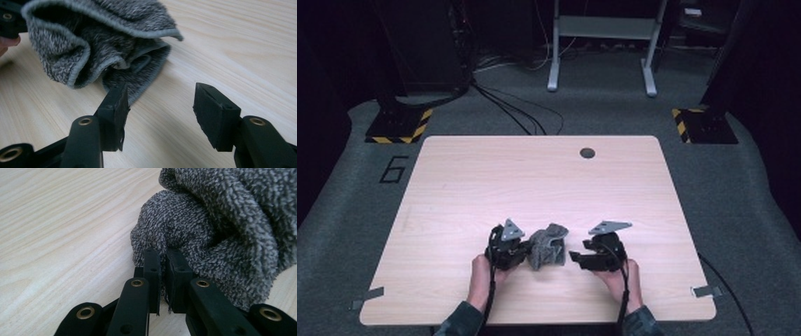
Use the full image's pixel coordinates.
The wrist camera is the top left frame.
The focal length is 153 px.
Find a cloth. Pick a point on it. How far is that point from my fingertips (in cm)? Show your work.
Where the fingertips would meet: pixel (160, 92), depth ≈ 11.2 cm
Cloth: pixel (105, 38), depth ≈ 12.4 cm
Ahead = object depth - fingertip depth = 12.4 - 11.2 = 1.2 cm
Right of the fingertips ≈ -4.4 cm
Down from the fingertips ≈ -4.3 cm
Straight-line distance = √(ahead² + right² + down²) = √(1.2² + (-4.4)² + (-4.3)²) = 6.3 cm
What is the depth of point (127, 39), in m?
0.130
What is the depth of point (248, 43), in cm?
15.5
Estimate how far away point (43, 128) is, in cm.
15.4
